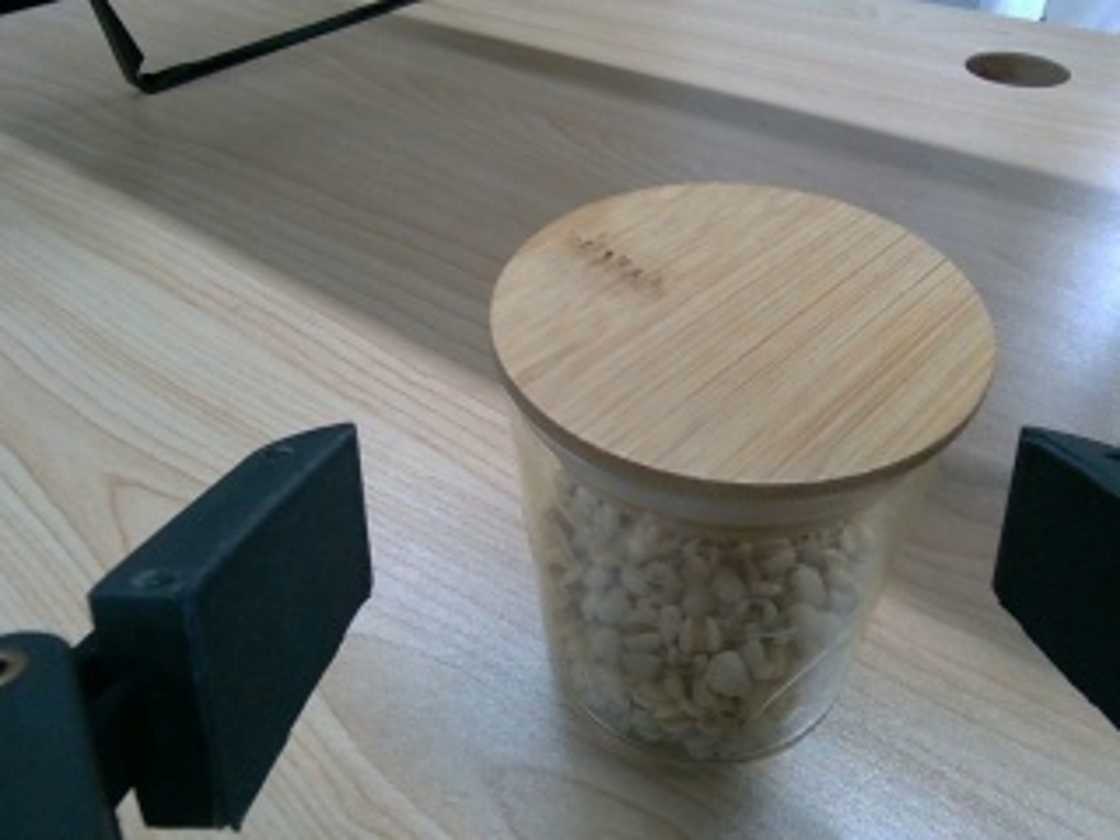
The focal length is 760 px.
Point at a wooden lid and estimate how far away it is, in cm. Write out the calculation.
Location: (743, 337)
Endpoints: (495, 339), (992, 339)
Apparent span = 992 - 495 = 497 px
True span ~ 6.4 cm
Distance = focal length * true span / apparent span = 760 * 6.4 / 497 = 9.8 cm
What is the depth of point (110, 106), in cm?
37.0
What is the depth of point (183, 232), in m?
0.281
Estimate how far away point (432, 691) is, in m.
0.151
